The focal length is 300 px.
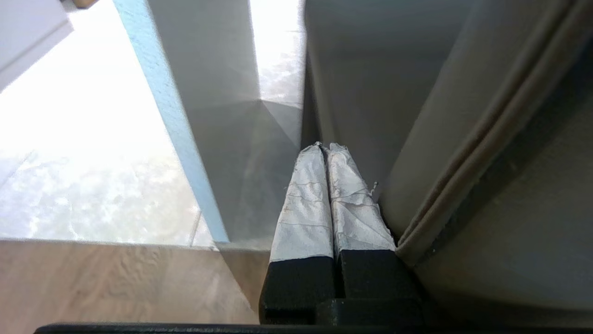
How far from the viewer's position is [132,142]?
1.019 m

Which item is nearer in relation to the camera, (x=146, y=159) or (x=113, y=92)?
(x=146, y=159)

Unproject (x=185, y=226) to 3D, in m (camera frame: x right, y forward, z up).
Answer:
(-0.304, 0.815, -0.153)

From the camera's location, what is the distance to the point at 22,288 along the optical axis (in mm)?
705

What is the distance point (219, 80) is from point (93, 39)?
1.288 metres

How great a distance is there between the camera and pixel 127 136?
3.396 ft

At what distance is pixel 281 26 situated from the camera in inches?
62.37

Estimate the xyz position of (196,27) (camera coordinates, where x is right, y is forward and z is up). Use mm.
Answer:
(-166, 493, 236)

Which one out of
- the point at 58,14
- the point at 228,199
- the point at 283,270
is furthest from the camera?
the point at 58,14

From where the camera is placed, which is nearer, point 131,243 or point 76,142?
point 131,243

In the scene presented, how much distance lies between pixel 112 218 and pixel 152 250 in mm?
166

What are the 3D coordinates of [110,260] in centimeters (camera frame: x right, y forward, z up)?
(-47.0, 75.0, -22.8)

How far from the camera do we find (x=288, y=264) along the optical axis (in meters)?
0.080

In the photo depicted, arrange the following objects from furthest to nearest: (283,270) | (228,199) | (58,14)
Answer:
(58,14), (228,199), (283,270)

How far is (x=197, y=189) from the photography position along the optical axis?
603mm

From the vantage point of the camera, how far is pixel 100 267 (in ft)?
2.420

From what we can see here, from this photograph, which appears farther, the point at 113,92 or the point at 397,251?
the point at 113,92

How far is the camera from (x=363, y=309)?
0.213ft

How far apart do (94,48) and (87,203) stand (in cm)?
95.4

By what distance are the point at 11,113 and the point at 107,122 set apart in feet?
1.248

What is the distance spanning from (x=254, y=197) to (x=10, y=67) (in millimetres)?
1222

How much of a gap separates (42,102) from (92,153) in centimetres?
41.3

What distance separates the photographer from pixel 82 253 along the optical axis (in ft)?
2.493
